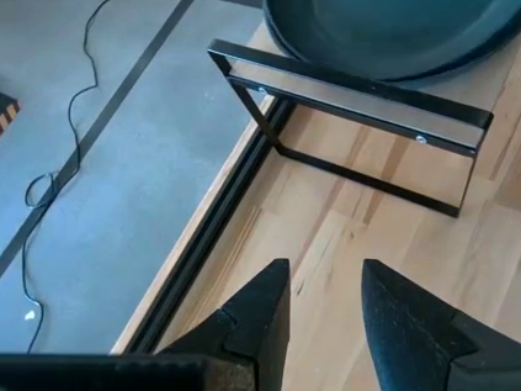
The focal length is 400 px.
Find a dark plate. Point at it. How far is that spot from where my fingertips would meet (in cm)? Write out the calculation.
Where the fingertips would meet: at (331, 278), depth ≈ 11.0 cm
Dark plate: at (378, 37), depth ≈ 27.0 cm
Forward = object depth − fingertip depth = 27.0 − 11.0 = 16.0 cm
Right of the fingertips ≈ 4.7 cm
Down from the fingertips ≈ -13.5 cm
Distance = √(forward² + right² + down²) = √(16.0² + 4.7² + (-13.5)²) = 21.5 cm
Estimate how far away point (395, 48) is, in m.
0.261
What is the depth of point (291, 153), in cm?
44.8
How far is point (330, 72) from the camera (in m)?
0.255
